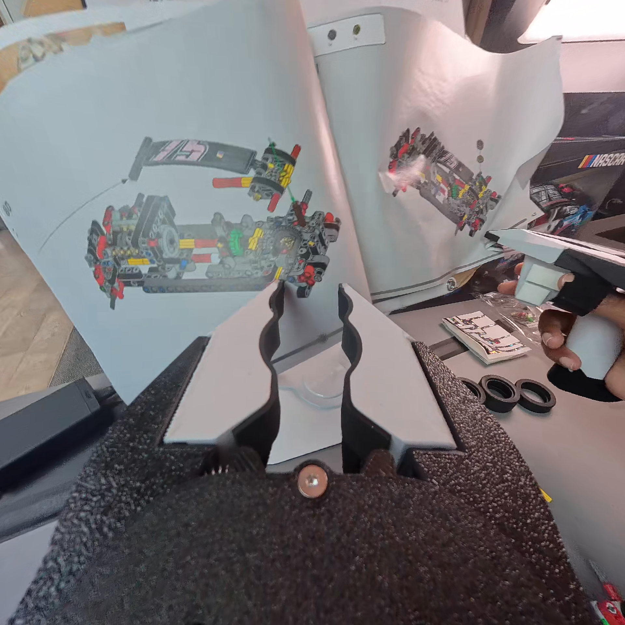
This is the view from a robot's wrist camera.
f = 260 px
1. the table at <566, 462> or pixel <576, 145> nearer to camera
From the camera's viewpoint, the closer of the table at <566, 462> and pixel <576, 145> is the table at <566, 462>.
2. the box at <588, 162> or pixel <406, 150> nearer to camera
From the camera's viewpoint, the closer of the box at <588, 162> and pixel <406, 150> is pixel <406, 150>.
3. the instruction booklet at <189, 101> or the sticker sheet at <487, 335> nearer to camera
From the camera's viewpoint, the closer of the instruction booklet at <189, 101> and the sticker sheet at <487, 335> is the instruction booklet.
